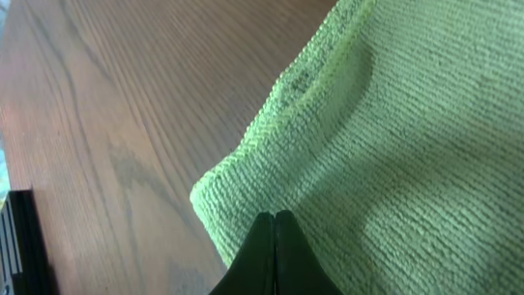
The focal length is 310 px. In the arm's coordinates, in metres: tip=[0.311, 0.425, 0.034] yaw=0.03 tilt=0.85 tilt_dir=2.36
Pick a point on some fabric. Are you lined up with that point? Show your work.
Fabric: pixel (412, 143)
Where the gripper would land, going straight down: (302, 226)
Gap right in the image ~ 0.036 m
Gap up in the image ~ 0.028 m
Image right, in the arm's axes = (cos(yaw), sin(yaw)) = (cos(0.03), sin(0.03)) = (1.000, 0.030)
Image up, in the arm's axes = (-sin(yaw), cos(yaw)) = (-0.030, 1.000)
Move = gap right * image right + gap up * image up = 0.036 * (1.000, 0.030) + 0.028 * (-0.030, 1.000) = (0.035, 0.029) m
Goal = tip + move = (0.311, 0.425) + (0.035, 0.029) = (0.346, 0.454) m
Length of the move = sqrt(0.035**2 + 0.029**2) = 0.045 m
Lined up (within 0.02 m)? 0.045 >= 0.02, so no
